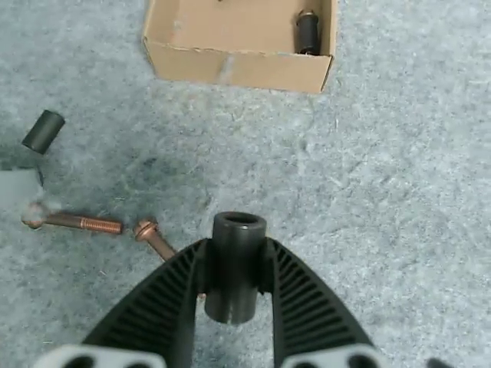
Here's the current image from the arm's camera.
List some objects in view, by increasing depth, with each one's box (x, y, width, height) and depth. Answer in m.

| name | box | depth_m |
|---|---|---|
| copper bolt | [133, 219, 43, 42] | 0.261 |
| copper bolt | [21, 203, 102, 32] | 0.269 |
| cardboard box | [143, 0, 193, 93] | 0.327 |

